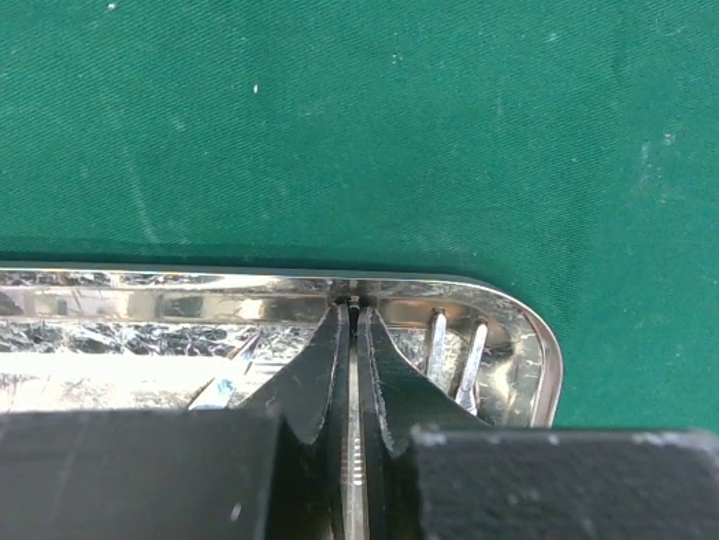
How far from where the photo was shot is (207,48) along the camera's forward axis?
0.117 metres

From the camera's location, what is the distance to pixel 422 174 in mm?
131

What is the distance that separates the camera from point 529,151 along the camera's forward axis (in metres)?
0.129

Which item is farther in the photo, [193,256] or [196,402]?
[196,402]

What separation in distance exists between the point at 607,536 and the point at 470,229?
0.370ft

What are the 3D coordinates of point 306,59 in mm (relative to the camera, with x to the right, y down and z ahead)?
(-12, -47, 118)

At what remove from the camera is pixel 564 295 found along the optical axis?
5.86 inches

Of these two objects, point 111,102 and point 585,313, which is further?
point 585,313

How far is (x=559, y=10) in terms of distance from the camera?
115 millimetres

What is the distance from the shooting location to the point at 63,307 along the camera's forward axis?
147 mm

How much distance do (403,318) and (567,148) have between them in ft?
0.202

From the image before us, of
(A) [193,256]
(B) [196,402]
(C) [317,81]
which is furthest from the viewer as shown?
(B) [196,402]

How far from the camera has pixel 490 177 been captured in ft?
0.434

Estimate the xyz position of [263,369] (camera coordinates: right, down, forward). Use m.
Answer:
(-0.028, 0.029, 0.159)

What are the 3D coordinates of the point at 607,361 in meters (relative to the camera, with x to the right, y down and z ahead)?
(0.074, 0.027, 0.160)

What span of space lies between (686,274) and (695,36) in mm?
63

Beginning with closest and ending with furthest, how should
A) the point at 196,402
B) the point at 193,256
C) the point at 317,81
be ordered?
the point at 317,81 < the point at 193,256 < the point at 196,402

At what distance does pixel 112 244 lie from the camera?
13.8 centimetres

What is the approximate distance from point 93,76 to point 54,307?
0.216 ft

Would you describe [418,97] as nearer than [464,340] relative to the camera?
Yes

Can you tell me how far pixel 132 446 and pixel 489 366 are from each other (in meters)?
0.137

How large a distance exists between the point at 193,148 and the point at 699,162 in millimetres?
124

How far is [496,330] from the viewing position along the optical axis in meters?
0.153
